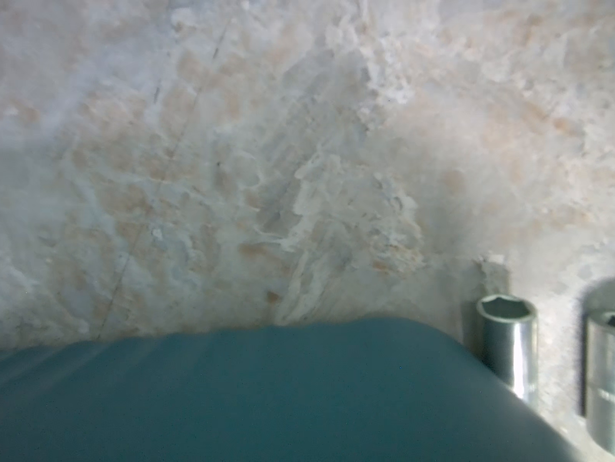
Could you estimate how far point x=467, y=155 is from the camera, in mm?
81 mm.

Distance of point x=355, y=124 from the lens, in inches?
3.2 in.

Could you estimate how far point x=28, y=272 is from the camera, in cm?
9.5 cm.

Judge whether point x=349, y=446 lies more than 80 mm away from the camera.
No.

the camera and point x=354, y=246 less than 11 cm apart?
Yes.

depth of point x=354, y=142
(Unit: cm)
8.2 cm.

